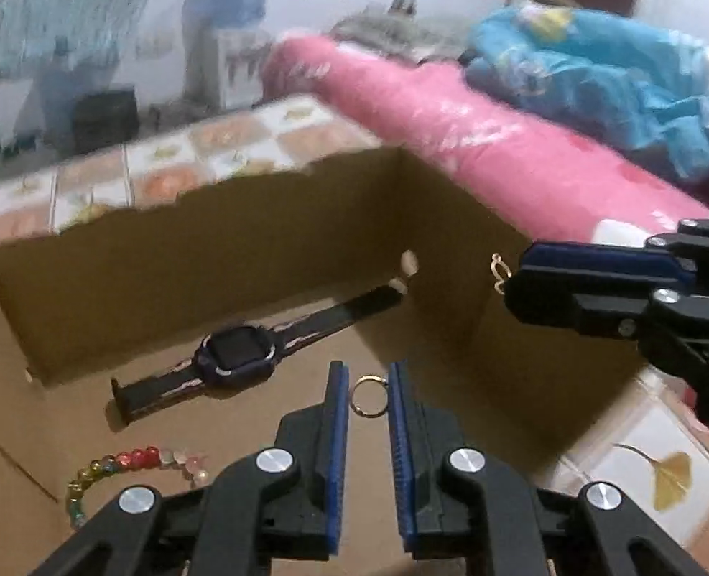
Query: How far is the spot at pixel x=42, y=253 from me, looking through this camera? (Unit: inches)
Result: 8.1 in.
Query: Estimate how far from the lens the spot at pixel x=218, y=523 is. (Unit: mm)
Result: 62 mm.
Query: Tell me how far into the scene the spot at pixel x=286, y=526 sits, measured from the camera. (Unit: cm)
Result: 6.8 cm.
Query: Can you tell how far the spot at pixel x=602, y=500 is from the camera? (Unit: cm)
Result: 6.3 cm.
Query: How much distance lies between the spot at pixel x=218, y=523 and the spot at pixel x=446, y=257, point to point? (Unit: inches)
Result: 9.8 in.
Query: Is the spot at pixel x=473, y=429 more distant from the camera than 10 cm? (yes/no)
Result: Yes.
